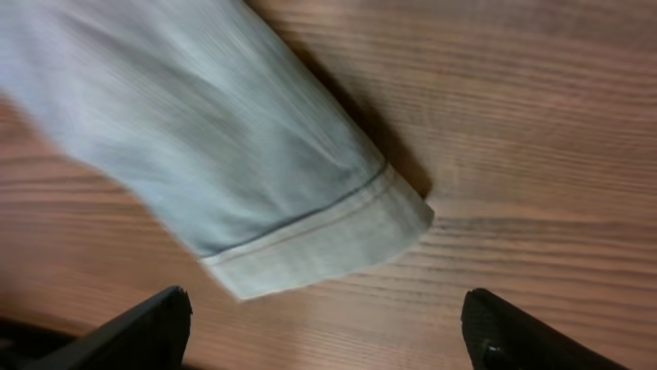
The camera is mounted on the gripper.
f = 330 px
[INFO] approach-axis distance from fingertips to the cuff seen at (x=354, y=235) (centimetres): 5.9
[INFO] the cuff left/right of gripper: right
